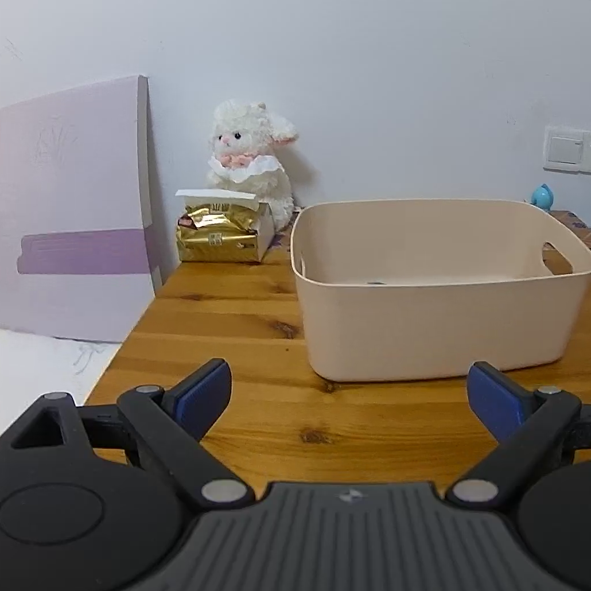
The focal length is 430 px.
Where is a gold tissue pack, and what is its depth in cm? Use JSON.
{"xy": [221, 227], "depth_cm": 62.7}
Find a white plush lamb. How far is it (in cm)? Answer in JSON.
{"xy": [246, 136], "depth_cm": 67.5}
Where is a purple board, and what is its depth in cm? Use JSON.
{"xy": [20, 211], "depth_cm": 73.3}
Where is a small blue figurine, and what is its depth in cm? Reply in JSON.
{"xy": [543, 193], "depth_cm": 75.8}
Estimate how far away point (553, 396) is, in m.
0.10
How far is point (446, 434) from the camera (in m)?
0.35
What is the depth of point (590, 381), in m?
0.39
